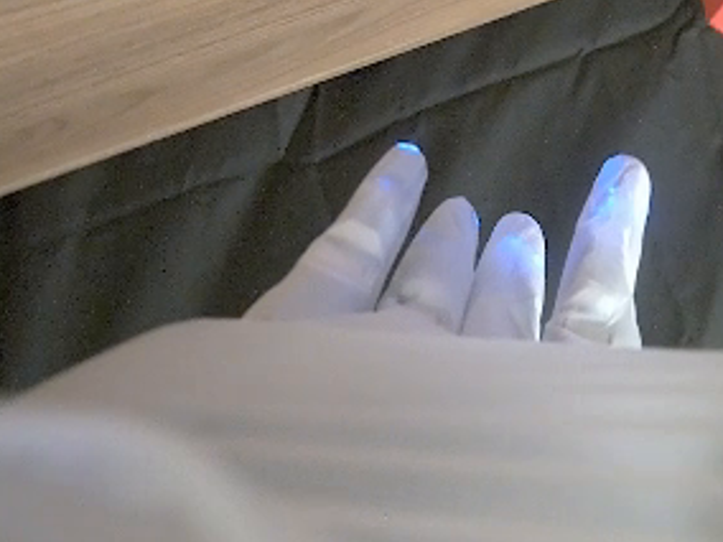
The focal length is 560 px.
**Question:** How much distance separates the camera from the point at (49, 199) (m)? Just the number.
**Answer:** 0.598

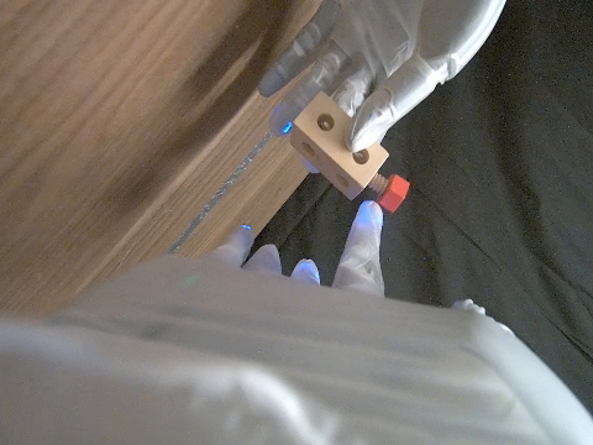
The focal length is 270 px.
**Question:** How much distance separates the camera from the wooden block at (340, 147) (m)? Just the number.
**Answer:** 0.178

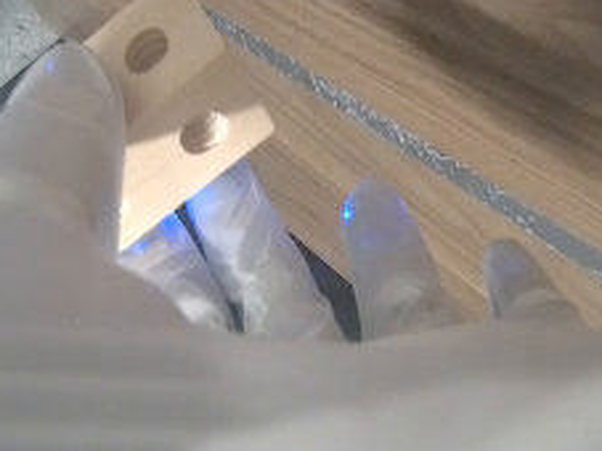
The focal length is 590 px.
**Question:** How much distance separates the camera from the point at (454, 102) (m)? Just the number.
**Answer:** 0.257

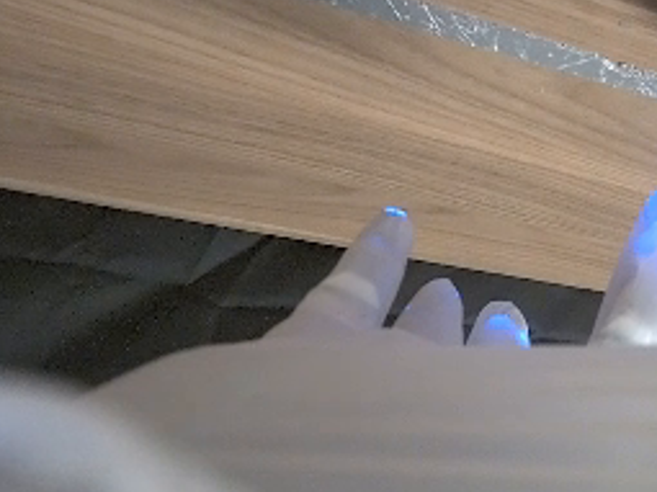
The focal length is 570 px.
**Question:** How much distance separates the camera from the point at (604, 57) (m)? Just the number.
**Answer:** 0.298

